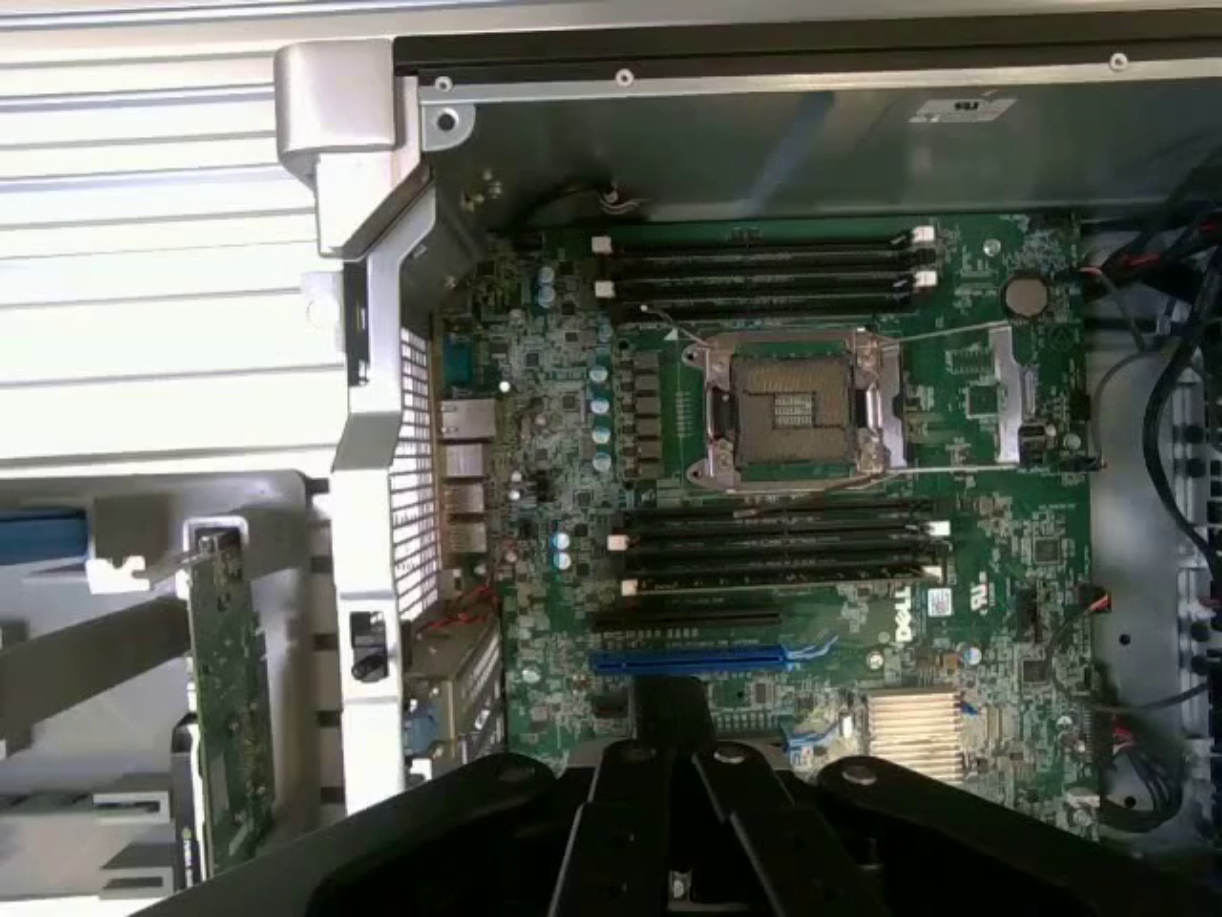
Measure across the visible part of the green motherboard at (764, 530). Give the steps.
Physical size ≈ 28.9 cm
Endpoints: (478, 538), (1089, 523)
Size in pixels = √((1089 − 478)² + (538 − 523)²) = 611 px
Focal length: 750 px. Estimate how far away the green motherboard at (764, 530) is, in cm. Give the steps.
Distance = focal length × physical size / size in pixels = 750 × 28.9 / 611 = 35.5 cm
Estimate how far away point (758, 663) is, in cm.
34.9
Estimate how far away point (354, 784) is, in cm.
20.6
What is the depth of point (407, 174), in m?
0.21
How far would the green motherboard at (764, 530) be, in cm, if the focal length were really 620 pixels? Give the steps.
Distance = focal length × physical size / size in pixels = 620 × 28.9 / 611 = 29.3 cm
